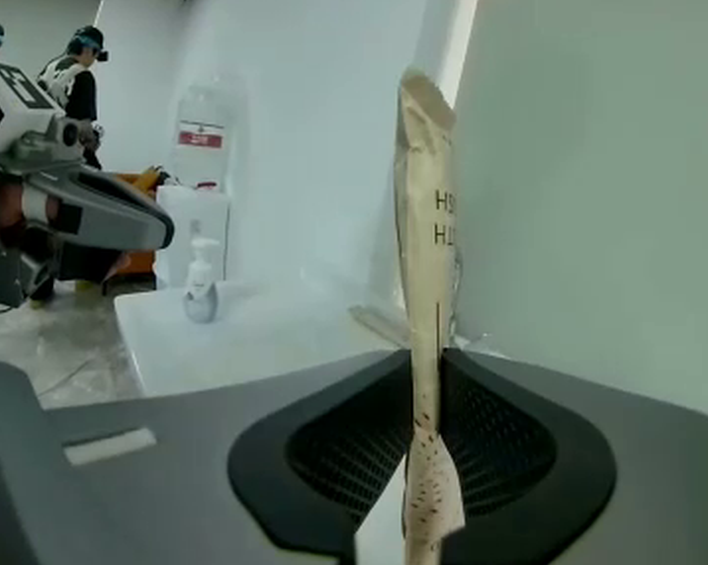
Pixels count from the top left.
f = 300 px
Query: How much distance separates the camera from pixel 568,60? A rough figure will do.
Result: 405 millimetres.
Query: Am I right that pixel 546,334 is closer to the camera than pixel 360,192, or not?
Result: Yes.
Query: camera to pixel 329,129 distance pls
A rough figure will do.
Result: 785 millimetres.
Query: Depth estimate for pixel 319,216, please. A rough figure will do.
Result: 866 millimetres.
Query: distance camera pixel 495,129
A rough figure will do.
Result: 573 millimetres.
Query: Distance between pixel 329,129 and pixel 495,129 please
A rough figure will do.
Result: 464 millimetres.
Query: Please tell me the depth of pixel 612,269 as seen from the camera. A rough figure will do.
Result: 453 millimetres.
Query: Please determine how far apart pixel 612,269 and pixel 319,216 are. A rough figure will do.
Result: 756 millimetres.
